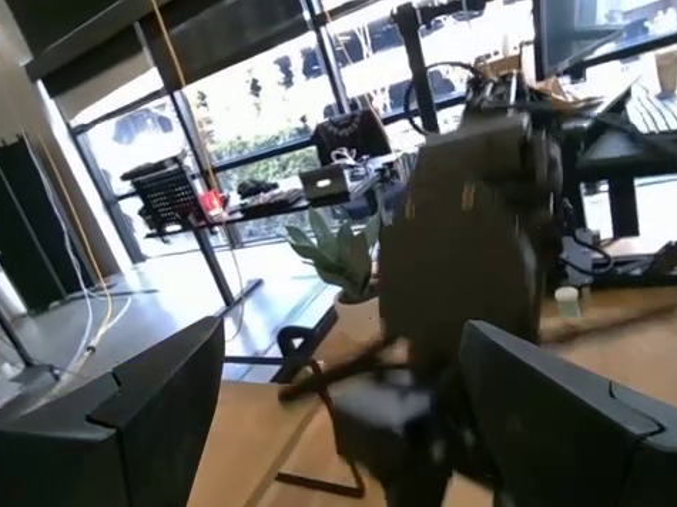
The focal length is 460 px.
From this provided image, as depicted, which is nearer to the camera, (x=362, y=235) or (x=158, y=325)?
(x=362, y=235)

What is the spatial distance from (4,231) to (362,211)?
3558mm

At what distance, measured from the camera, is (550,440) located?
0.074 metres

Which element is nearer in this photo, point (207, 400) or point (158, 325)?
point (207, 400)

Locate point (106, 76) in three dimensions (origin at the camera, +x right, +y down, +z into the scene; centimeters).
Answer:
(-210.5, -160.7, 402.9)

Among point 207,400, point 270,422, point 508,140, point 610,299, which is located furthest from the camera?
point 610,299

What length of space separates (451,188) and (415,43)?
1209 millimetres

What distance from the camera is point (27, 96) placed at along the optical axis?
4.117 m

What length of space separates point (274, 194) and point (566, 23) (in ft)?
5.534

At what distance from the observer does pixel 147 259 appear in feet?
16.620

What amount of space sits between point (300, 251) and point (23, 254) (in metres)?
4.517

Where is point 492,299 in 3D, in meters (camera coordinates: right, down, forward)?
(0.060, 0.018, 0.186)

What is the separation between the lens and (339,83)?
354.9cm

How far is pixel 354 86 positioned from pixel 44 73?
2881 millimetres

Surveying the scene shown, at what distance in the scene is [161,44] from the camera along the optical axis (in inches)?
148.47

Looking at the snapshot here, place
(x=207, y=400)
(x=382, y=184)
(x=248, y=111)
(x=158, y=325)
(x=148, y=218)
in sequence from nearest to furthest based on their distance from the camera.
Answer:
1. (x=207, y=400)
2. (x=382, y=184)
3. (x=148, y=218)
4. (x=158, y=325)
5. (x=248, y=111)

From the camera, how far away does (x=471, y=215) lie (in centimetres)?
19.2

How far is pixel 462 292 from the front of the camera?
191 millimetres

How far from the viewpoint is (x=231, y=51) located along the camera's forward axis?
3.661 meters

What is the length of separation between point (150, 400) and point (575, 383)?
6.3 centimetres

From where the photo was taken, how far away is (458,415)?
0.715ft

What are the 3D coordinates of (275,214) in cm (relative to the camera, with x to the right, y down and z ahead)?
(-32.7, -20.1, 236.5)

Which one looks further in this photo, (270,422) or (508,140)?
(270,422)
